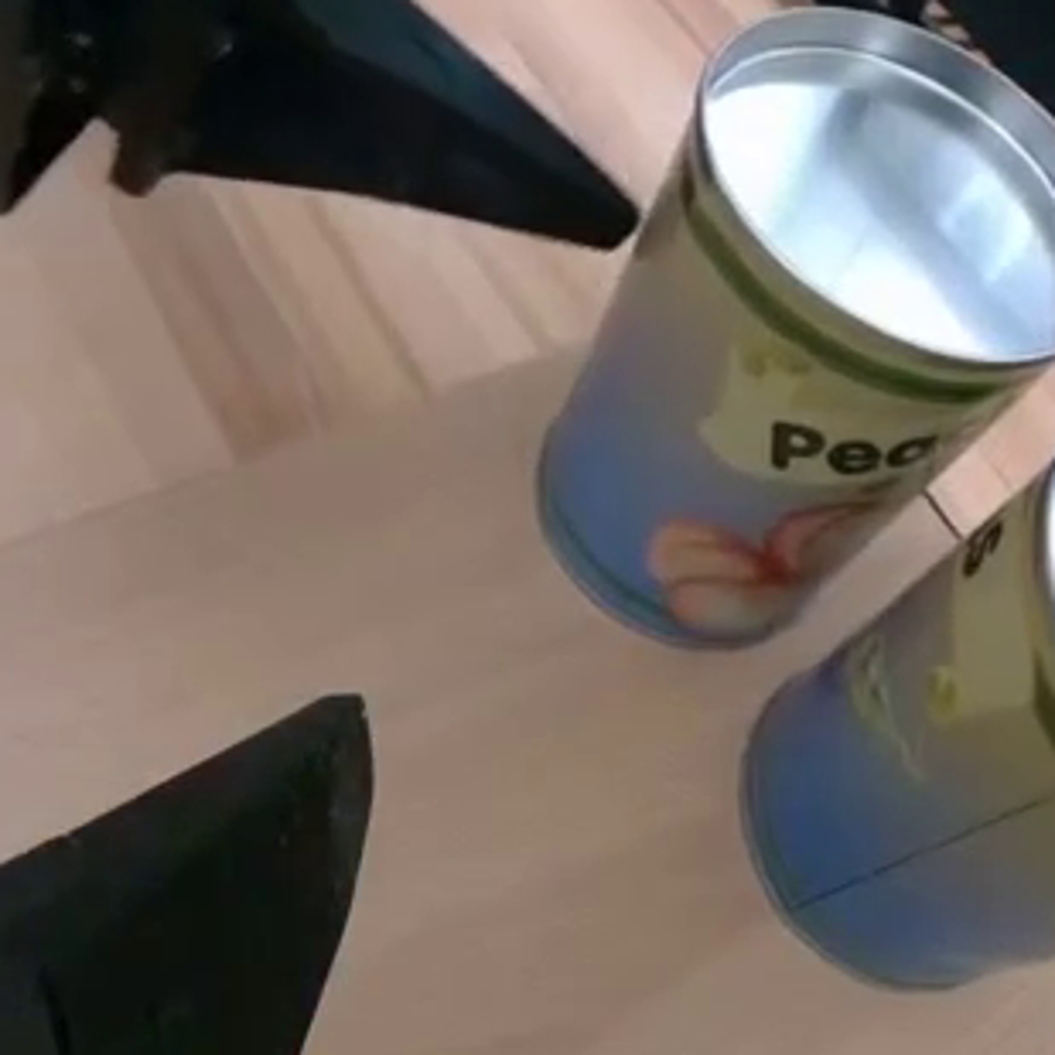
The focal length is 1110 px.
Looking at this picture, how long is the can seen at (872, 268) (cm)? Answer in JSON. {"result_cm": 12}
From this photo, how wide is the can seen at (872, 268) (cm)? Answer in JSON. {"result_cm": 6}
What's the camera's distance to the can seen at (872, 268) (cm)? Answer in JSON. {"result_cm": 15}
